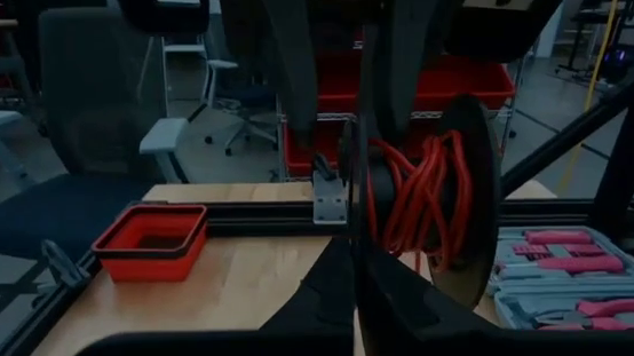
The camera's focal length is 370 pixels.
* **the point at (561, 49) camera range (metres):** 4.87
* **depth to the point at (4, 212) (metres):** 1.14
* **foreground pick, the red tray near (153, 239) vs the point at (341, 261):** point at (341, 261)
